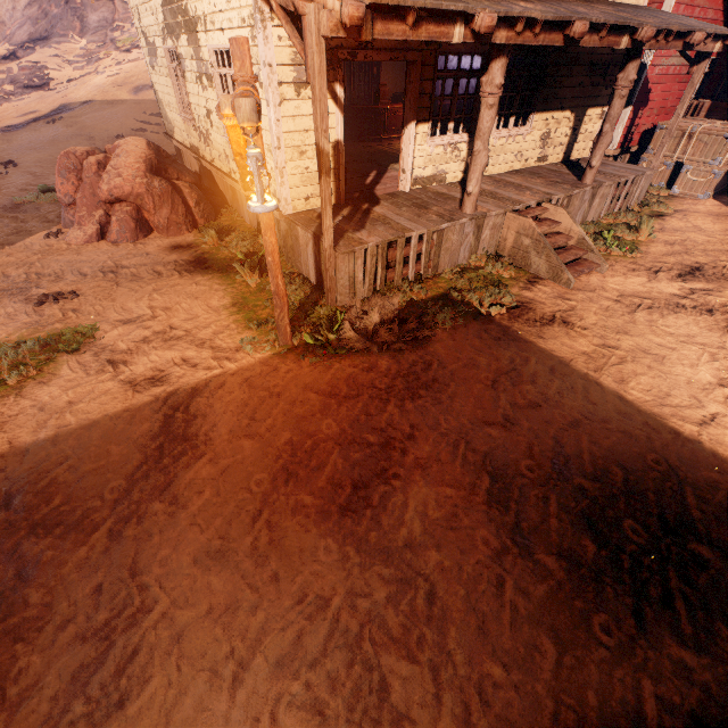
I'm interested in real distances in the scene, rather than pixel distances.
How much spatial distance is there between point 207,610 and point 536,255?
7.42 m

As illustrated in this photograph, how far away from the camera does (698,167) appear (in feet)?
35.8

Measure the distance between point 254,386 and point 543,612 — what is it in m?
3.78

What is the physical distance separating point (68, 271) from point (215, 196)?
499cm

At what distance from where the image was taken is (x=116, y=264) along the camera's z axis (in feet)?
24.1

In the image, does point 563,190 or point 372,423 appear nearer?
point 372,423

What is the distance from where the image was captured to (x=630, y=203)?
10109mm

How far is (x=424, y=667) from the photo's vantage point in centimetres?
258

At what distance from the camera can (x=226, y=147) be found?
8094mm

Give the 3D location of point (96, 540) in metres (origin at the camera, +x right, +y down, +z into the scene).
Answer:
(-2.36, 1.56, 3.20)

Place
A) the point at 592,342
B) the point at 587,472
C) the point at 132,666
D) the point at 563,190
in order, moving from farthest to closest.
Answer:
the point at 563,190, the point at 592,342, the point at 587,472, the point at 132,666

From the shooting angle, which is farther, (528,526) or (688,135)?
(688,135)

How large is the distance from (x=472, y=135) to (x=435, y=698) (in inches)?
374

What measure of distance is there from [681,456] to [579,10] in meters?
6.76

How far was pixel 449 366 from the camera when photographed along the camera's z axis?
16.6 ft

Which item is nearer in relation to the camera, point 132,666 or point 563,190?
point 132,666

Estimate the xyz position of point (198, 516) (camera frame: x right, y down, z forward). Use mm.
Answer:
(-1536, 1420, 3379)

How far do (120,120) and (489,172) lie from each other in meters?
17.3

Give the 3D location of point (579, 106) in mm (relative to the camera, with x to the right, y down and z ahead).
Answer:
(5686, -6796, 9602)

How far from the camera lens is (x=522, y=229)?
7117 millimetres

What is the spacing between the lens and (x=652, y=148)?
1164 cm

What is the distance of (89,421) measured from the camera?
4246 millimetres

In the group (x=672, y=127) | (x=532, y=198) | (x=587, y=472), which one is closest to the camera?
(x=587, y=472)
